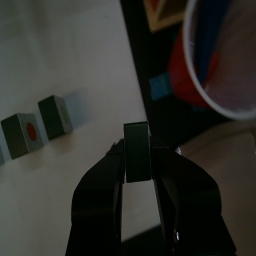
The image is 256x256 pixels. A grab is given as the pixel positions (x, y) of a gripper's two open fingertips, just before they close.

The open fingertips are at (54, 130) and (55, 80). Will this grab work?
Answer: No

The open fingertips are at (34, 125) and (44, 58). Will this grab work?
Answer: No

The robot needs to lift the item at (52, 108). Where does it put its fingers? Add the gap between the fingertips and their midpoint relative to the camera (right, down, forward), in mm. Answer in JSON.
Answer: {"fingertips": [[52, 84], [67, 151]], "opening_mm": 69, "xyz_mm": [-92, -10, 207]}

